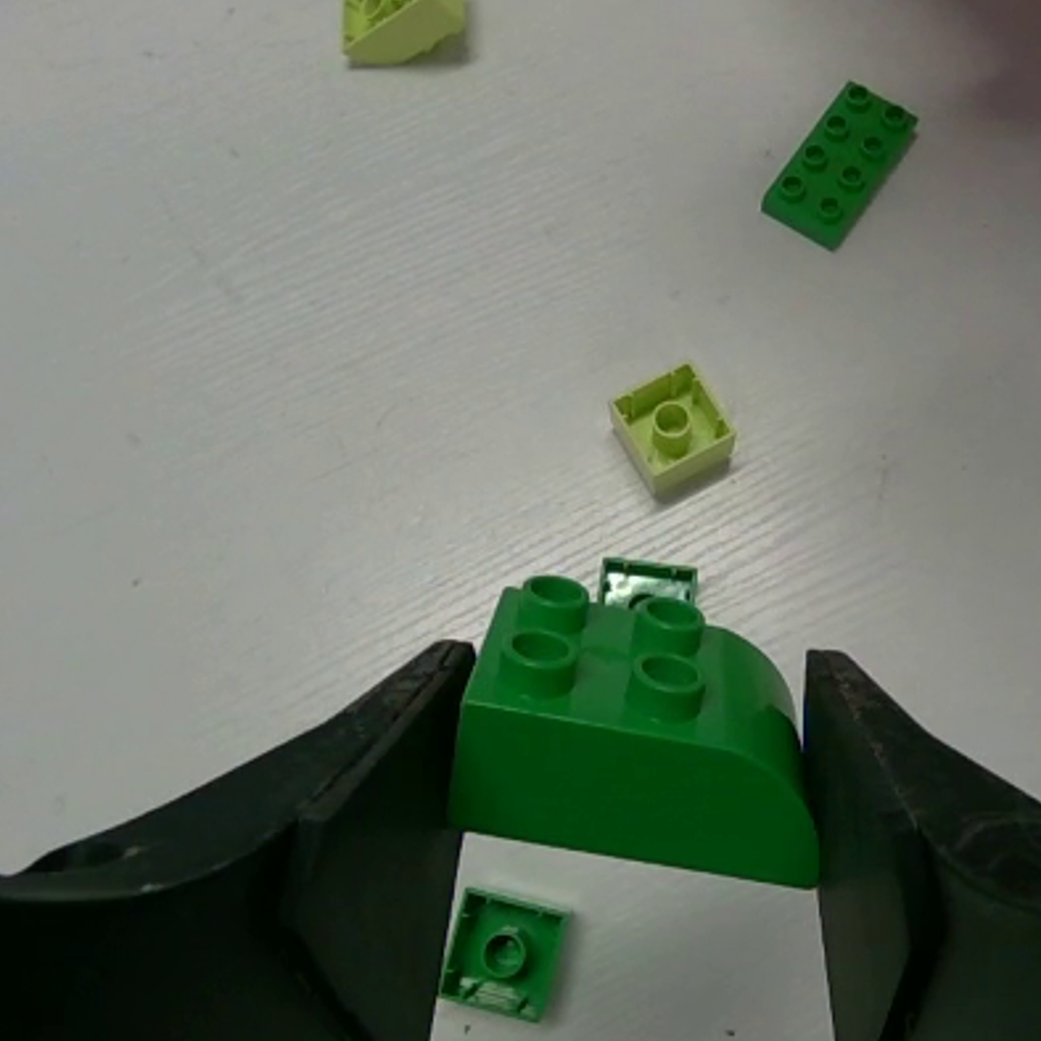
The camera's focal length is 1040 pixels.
To grasp the curved-top brick at column 622, row 704, what opening width is needed?
Answer:
~4.2 cm
What is the distance between the camera and the curved-top brick at column 622, row 704?
Answer:
~12.6 cm
